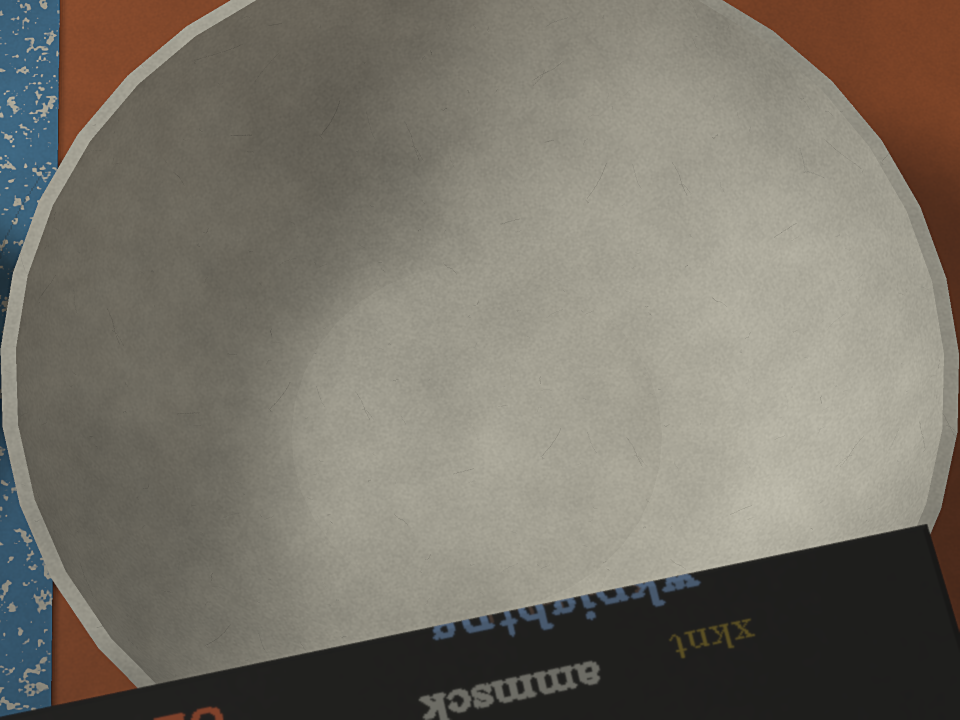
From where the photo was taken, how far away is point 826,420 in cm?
57.8

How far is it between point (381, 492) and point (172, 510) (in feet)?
0.15

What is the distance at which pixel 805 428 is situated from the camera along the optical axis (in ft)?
1.90

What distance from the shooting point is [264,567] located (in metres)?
0.58

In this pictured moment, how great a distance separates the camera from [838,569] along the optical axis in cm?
27.5

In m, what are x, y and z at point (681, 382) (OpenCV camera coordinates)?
(0.043, 0.005, 0.597)

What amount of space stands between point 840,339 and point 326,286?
112mm

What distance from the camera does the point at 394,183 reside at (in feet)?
1.99

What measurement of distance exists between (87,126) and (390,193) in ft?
0.24

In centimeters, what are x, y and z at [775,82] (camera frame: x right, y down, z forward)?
(6.2, -5.8, 58.2)

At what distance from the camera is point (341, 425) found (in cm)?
59.2

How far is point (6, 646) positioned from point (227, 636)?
5.0 centimetres

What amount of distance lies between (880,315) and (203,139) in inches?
5.79

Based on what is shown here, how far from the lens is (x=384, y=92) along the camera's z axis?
23.70 inches

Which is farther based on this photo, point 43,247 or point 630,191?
point 630,191

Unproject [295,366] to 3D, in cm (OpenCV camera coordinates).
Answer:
(-4.0, 0.1, 59.7)

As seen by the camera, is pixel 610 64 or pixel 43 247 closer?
pixel 43 247

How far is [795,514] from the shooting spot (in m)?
0.57

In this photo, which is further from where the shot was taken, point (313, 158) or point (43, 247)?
point (313, 158)

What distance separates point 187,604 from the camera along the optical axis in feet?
1.83

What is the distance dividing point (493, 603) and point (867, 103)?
14.7 centimetres
